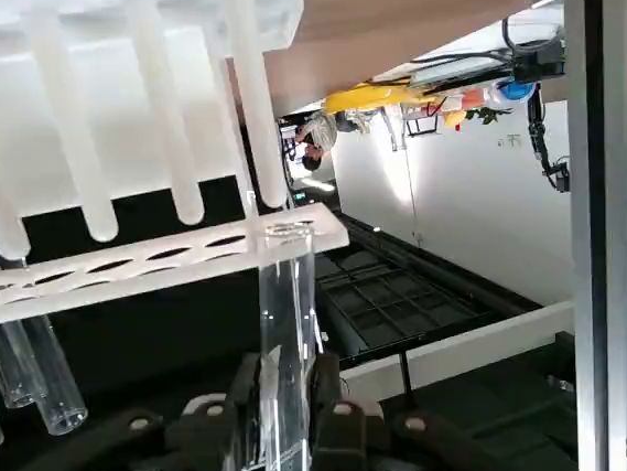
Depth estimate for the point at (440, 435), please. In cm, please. about 9.6 cm
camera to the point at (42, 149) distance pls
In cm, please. about 17.1 cm
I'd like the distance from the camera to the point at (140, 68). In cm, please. about 13.2 cm
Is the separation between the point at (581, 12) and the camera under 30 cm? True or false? true
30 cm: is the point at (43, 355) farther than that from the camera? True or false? false
